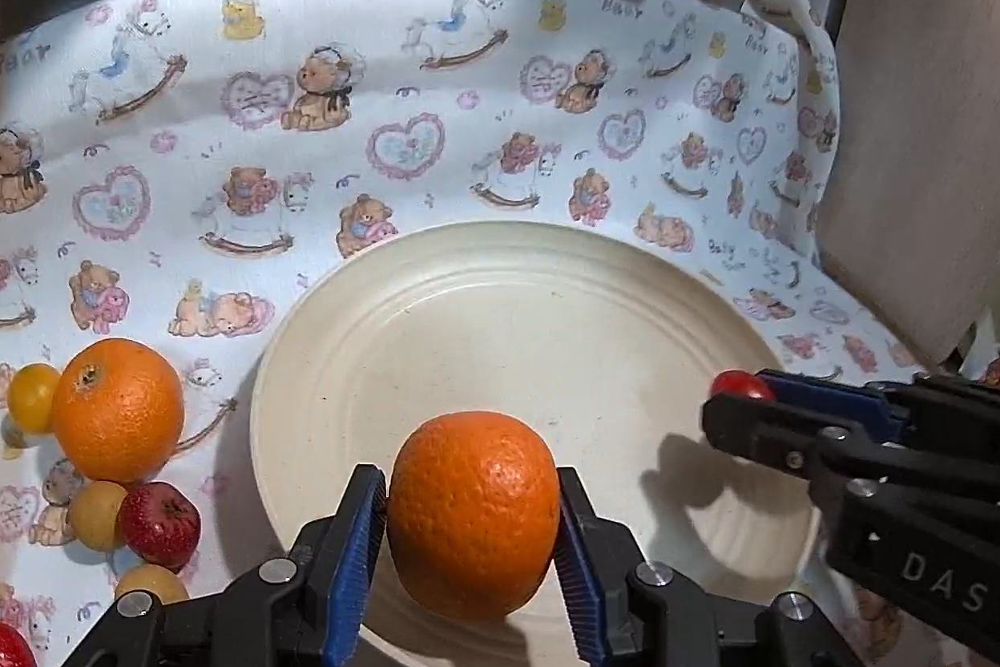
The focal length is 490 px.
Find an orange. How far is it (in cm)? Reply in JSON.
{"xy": [473, 516], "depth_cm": 8.9}
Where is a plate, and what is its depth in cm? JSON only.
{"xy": [542, 314], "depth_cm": 20.9}
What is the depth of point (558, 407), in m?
0.17
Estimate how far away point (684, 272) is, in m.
0.21
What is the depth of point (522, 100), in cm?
21.2
